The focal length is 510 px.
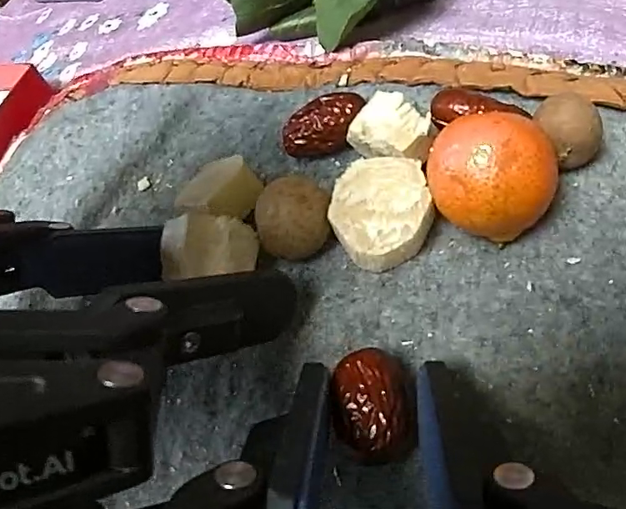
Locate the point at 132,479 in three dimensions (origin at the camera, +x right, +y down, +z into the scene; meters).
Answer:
(-0.026, 0.032, 0.065)

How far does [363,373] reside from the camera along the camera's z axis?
0.377ft

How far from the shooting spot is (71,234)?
13.3 centimetres

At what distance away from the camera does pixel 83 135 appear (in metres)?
0.23

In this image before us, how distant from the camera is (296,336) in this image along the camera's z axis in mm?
142

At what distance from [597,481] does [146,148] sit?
197 millimetres

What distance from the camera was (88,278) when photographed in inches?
5.42

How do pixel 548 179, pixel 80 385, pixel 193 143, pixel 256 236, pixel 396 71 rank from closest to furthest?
pixel 80 385
pixel 548 179
pixel 256 236
pixel 396 71
pixel 193 143

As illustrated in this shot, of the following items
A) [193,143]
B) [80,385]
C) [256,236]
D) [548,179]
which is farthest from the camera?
[193,143]

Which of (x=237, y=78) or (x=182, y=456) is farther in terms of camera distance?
(x=237, y=78)

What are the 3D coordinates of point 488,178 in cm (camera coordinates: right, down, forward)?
(4.1, -1.8, 11.6)

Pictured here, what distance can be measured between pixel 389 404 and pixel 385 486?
23mm

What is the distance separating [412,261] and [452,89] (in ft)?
0.18

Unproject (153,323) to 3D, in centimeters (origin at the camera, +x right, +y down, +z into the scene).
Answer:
(-2.9, 1.2, 9.0)

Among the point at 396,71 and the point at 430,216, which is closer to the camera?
the point at 430,216

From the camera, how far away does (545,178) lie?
4.52 inches

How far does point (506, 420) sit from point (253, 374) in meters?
0.07

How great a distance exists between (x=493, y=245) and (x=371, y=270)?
0.115 ft

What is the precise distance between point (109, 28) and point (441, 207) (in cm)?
28.2

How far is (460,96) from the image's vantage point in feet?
0.47

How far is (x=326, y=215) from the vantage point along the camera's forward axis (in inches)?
5.64

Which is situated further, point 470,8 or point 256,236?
point 470,8

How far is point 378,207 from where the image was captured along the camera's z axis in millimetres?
135
